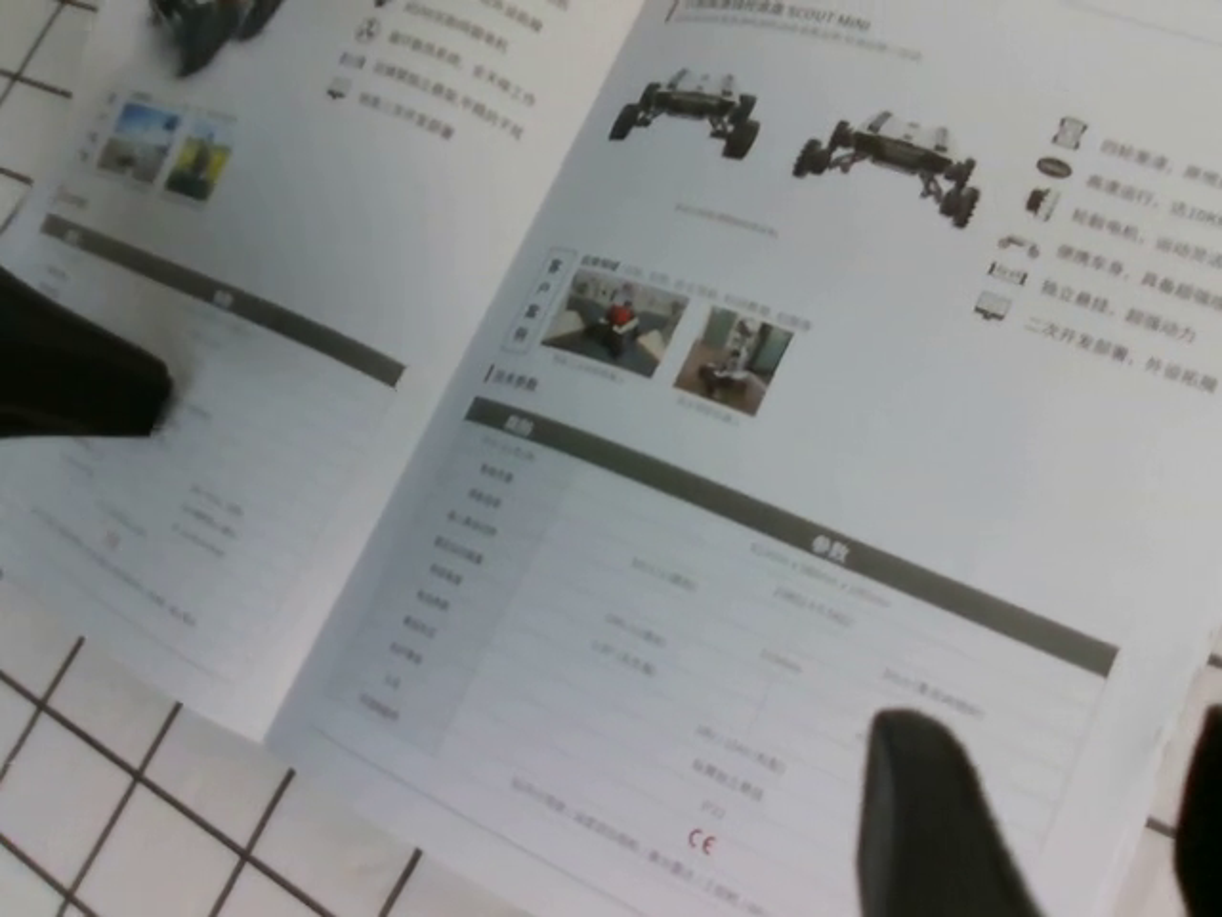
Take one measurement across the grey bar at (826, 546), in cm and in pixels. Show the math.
Physical size: about 18.0 cm
Edges: (473, 403), (1114, 662)
Size in the image = sqrt((1114 - 473)^2 + (662 - 403)^2) = 691 px
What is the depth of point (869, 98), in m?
0.328
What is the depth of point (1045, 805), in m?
0.264
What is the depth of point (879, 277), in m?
0.308
